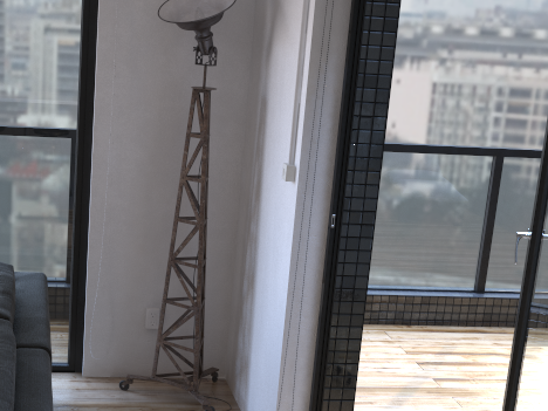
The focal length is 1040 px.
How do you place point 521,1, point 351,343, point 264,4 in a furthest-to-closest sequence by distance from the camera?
point 521,1
point 264,4
point 351,343

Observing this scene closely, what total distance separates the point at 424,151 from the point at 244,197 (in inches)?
68.8

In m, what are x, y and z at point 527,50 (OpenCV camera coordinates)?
(9.43, -5.75, 40.65)

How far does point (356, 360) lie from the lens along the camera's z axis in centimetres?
403

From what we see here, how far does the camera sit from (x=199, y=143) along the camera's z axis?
4442 mm

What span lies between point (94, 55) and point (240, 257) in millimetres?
1117

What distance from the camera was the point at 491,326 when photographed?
6.38 metres

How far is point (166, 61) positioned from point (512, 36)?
37667 mm

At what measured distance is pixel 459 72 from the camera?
41281 mm

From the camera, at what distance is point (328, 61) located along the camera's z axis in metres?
3.76

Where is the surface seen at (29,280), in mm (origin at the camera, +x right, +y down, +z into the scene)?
(-1022, 312, 4270)

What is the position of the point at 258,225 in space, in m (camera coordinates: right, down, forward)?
(-0.07, 0.09, 4.43)

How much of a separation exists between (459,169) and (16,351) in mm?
3499

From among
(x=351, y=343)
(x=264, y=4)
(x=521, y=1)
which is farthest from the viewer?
(x=521, y=1)

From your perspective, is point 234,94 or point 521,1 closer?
point 234,94

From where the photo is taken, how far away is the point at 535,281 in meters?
3.83

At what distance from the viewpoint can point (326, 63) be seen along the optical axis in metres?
3.75

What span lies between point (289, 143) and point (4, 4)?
59.8 inches

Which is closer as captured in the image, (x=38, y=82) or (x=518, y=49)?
(x=38, y=82)

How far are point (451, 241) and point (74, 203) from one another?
8.35 ft

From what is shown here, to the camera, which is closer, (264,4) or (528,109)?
(264,4)

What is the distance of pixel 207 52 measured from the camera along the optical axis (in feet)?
14.4

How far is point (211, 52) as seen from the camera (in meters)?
4.38
